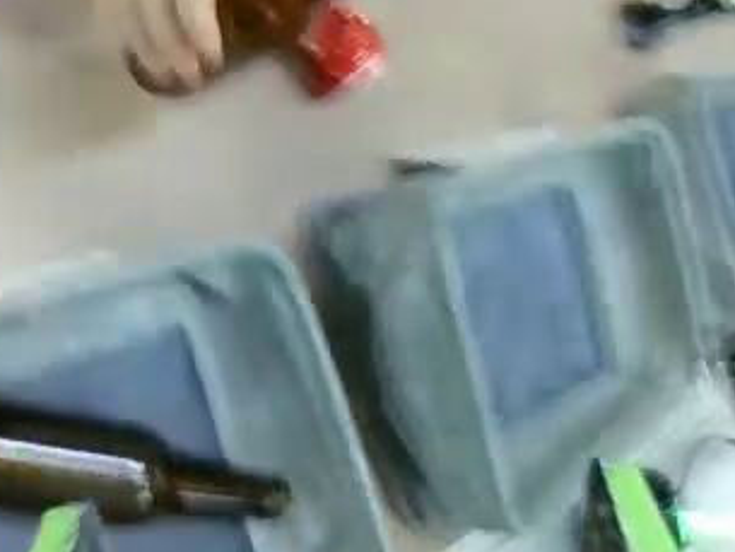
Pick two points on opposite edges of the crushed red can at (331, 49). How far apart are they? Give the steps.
Actual span ≈ 5.0 cm
Endpoints: (305, 61), (375, 30)
Apparent span = √((375 - 305)² + (61 - 30)²) = 77 px
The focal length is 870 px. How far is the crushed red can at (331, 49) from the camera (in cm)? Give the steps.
Distance from the camera = focal length × actual span / apparent span = 870 × 5.0 / 77 = 56.5 cm
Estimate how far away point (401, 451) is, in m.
0.53
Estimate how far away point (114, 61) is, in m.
0.49
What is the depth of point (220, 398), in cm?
48.7
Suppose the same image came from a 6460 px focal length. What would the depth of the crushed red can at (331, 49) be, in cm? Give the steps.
Distance from the camera = focal length × actual span / apparent span = 6460 × 5.0 / 77 = 419.5 cm
